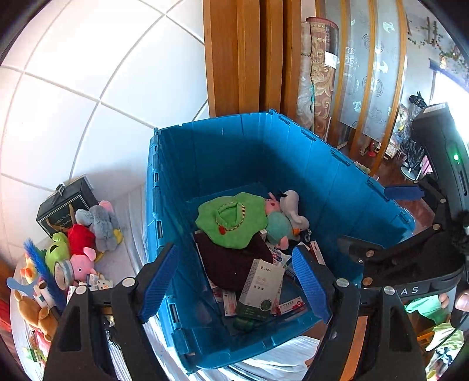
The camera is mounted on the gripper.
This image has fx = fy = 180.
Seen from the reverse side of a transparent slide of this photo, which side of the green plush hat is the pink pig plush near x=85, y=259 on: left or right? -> right
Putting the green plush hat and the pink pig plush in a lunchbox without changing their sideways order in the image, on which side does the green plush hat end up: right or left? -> right
